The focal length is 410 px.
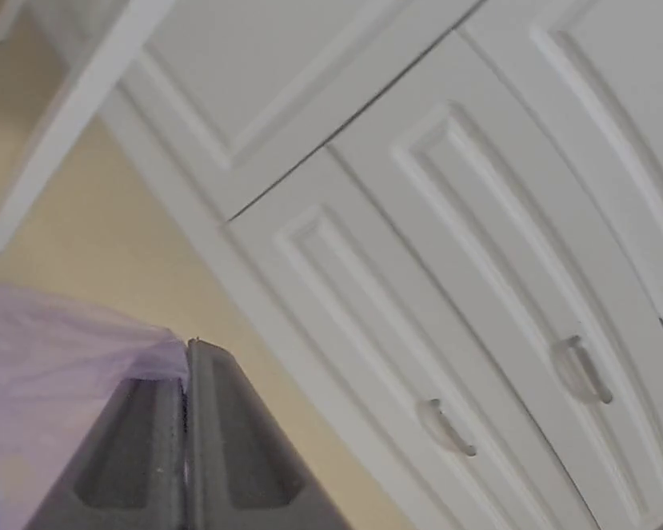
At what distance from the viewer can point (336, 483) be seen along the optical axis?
613 millimetres

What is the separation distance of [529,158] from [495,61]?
100mm

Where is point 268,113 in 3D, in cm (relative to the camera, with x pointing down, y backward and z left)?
(-17.6, -46.8, 6.8)

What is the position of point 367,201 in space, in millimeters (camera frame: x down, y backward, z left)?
(-69, -484, -42)

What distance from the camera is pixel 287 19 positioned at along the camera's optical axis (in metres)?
0.413

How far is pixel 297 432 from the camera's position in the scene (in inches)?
23.54

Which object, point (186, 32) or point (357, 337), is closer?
point (186, 32)

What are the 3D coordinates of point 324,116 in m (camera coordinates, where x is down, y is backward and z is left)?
(-0.163, -0.454, 0.002)

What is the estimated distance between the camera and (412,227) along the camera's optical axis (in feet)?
1.578

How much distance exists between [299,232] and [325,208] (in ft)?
0.159

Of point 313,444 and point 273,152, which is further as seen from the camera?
point 313,444

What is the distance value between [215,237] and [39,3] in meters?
0.517

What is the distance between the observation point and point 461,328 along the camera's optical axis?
519 mm

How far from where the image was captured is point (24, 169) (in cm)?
25.8

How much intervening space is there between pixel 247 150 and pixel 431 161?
0.217m

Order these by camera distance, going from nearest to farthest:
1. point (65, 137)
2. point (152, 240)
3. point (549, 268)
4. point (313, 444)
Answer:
point (65, 137) → point (549, 268) → point (152, 240) → point (313, 444)

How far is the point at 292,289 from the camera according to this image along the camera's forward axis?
565 millimetres

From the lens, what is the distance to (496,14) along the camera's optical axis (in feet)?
1.202

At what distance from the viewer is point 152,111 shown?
50.8 cm

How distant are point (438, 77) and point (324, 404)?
46.9 centimetres

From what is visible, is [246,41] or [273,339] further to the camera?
[273,339]

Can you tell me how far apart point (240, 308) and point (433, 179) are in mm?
327

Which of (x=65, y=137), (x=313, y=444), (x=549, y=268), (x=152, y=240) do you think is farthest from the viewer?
(x=313, y=444)
